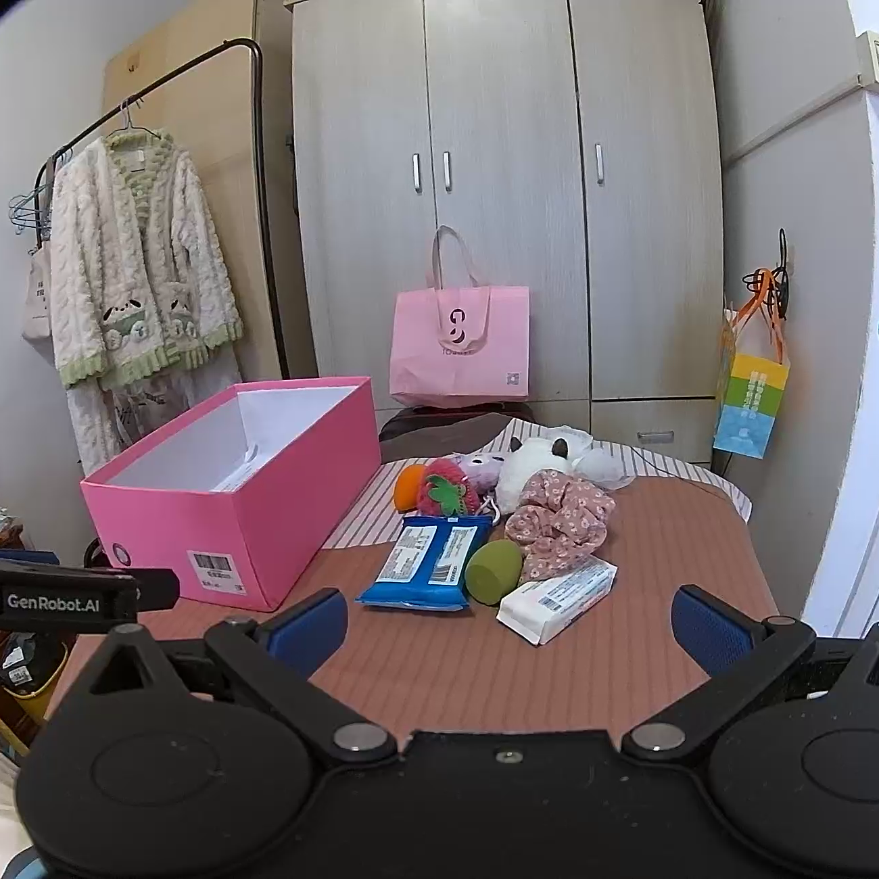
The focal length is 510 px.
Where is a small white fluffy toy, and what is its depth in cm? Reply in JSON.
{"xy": [533, 456], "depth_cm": 45.6}
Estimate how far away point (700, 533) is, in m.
0.447
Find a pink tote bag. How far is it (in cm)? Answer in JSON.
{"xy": [461, 346], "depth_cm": 108.9}
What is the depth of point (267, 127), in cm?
105.9
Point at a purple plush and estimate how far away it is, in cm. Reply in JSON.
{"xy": [484, 468], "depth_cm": 49.5}
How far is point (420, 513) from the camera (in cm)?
48.1
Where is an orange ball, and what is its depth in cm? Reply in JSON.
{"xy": [405, 492], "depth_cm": 49.4}
